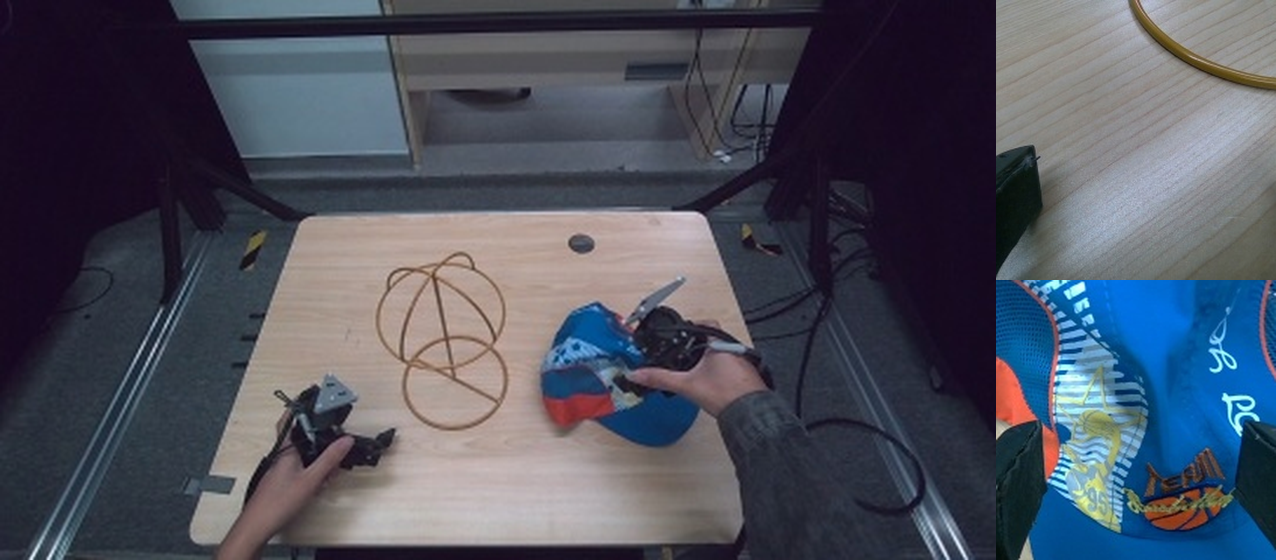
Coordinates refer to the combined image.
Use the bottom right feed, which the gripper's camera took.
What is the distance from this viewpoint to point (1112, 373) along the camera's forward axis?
0.11m

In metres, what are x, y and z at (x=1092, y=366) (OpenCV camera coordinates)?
(-0.015, -0.018, 0.113)

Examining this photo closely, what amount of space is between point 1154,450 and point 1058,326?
5.7 cm

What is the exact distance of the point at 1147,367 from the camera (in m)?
0.09

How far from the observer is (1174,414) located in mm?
103

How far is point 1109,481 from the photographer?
126 mm

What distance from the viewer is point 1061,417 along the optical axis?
0.12m

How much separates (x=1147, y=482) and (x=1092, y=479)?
0.124 feet

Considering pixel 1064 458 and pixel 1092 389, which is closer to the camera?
pixel 1092 389

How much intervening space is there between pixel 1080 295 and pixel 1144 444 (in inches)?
1.96

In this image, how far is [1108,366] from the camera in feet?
0.36

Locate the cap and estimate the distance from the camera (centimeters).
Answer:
(1157, 354), 8.6 centimeters

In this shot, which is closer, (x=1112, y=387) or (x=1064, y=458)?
(x=1112, y=387)

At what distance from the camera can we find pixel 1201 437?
0.363 feet

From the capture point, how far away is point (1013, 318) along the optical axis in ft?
0.42

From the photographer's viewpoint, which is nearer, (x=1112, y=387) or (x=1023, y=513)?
(x=1023, y=513)

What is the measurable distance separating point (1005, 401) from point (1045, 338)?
0.06 m

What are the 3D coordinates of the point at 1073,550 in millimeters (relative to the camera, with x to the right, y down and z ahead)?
(-32, 66, 163)
